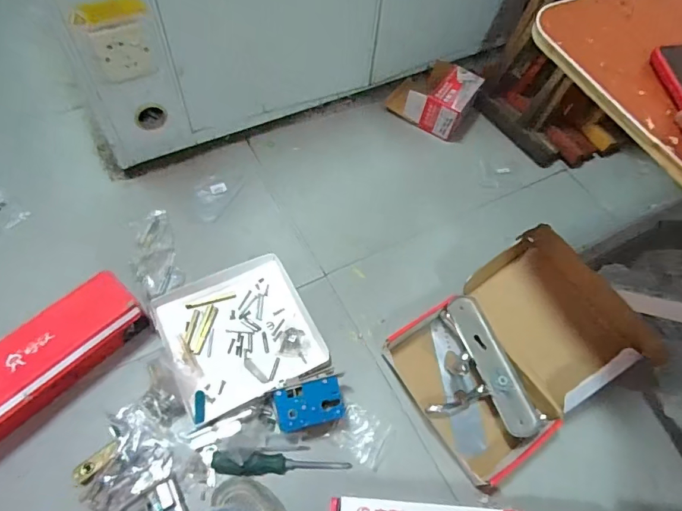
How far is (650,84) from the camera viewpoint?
41.1 cm

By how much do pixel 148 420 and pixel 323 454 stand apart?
10.06 inches

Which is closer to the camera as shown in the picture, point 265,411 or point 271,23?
point 265,411

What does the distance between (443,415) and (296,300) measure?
29.9 centimetres

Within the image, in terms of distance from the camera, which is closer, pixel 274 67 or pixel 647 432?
pixel 647 432

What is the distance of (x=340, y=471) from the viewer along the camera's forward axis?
657 millimetres

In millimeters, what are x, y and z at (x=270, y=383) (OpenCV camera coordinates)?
(-111, 200, 715)

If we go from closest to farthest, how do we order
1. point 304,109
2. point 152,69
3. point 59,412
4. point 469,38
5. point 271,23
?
point 59,412
point 152,69
point 271,23
point 304,109
point 469,38

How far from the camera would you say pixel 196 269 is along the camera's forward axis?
80.4 cm

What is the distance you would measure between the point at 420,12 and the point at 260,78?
35.2cm

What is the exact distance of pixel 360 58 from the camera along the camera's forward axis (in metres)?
0.946

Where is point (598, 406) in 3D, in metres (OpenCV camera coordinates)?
(0.402, 0.236, 0.714)

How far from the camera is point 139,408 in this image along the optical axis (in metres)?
0.670

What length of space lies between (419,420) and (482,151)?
0.582 meters

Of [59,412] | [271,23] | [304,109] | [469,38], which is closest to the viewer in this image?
[59,412]

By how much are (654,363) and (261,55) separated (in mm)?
846

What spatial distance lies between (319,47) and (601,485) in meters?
0.893

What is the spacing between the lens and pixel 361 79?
979mm

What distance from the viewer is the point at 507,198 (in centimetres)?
94.6

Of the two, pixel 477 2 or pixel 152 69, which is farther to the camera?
pixel 477 2

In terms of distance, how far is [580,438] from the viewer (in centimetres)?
70.0

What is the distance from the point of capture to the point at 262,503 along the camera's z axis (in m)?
0.611

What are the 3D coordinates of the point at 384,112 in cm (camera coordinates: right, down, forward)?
(9.6, -31.4, 100.5)
